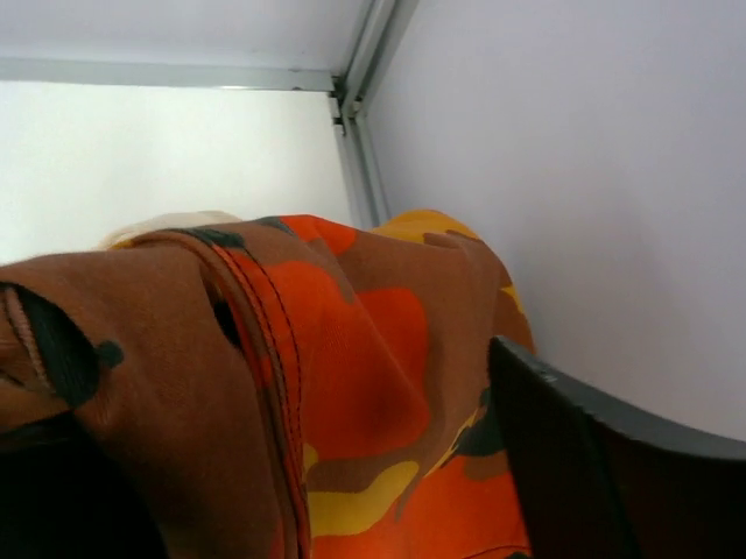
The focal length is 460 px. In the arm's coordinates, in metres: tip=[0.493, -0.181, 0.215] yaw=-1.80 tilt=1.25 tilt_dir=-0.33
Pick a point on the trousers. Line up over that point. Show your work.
Trousers: at (373, 386)
Where the gripper would land: (356, 348)
Error right in the picture ~ 0.009 m
Error up in the picture ~ -0.011 m
Picture right, in the arm's axes = (cos(yaw), sin(yaw)) = (cos(-1.80), sin(-1.80)) = (-0.227, -0.974)
Picture up, in the arm's axes = (-sin(yaw), cos(yaw)) = (0.974, -0.227)
Move = error right * picture right + error up * picture up = 0.009 * (-0.227, -0.974) + (-0.011) * (0.974, -0.227) = (-0.013, -0.006) m
Goal = tip + move = (0.493, -0.181) + (-0.013, -0.006) = (0.480, -0.187) m
Distance to move = sqrt((-0.013)**2 + (-0.006)**2) = 0.014 m
Lined up already (within 0.02 m)? 0.014 < 0.02, so yes
